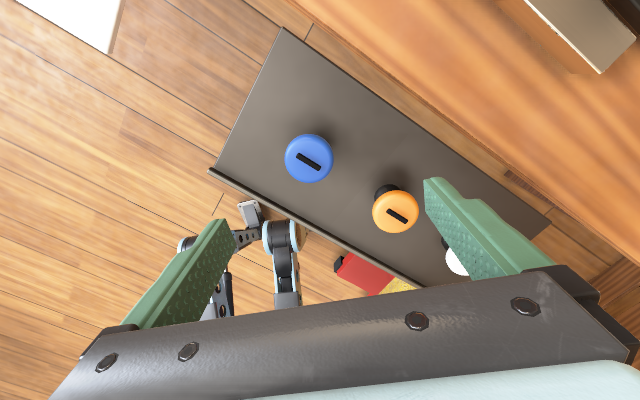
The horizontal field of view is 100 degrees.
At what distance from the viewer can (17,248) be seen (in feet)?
4.251

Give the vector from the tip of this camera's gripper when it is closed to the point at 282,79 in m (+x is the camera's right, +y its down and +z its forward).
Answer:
(-0.033, -0.108, 0.071)

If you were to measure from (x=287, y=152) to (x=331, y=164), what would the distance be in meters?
0.036

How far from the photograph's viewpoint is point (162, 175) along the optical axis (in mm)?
1112

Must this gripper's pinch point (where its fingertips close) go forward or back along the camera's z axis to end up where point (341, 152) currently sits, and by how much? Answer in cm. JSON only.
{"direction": "forward", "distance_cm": 9.7}

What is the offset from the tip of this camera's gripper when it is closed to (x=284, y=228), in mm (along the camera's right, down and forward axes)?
(-93, 65, 538)

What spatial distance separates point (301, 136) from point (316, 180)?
3.7 cm

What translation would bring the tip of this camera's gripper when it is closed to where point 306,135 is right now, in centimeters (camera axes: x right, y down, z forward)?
(-1.3, -5.8, 5.7)

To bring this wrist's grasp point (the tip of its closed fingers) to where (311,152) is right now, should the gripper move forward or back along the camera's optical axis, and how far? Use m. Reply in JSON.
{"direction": "forward", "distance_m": 0.060}

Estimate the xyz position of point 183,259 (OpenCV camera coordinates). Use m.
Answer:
(-0.061, 0.027, 0.121)

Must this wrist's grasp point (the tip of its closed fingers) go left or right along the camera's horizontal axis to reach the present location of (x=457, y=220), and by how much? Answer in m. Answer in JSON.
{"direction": "right", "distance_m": 0.051}

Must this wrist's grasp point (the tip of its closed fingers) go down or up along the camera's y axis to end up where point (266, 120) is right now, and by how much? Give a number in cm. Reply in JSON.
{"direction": "up", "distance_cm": 7.8}

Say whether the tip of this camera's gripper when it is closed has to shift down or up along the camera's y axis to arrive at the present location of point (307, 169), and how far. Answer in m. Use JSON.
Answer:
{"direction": "up", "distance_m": 0.033}

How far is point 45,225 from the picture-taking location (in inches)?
48.57

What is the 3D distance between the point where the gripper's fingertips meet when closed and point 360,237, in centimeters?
14.8

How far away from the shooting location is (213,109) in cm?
99.2

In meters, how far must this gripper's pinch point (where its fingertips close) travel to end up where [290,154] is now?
0.079

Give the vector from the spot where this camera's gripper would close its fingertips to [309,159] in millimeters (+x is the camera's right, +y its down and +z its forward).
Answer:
(-10, -40, 60)

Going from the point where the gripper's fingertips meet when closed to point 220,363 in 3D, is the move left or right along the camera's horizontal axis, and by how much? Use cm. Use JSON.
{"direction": "left", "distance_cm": 2.3}

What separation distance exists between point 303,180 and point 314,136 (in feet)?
0.121
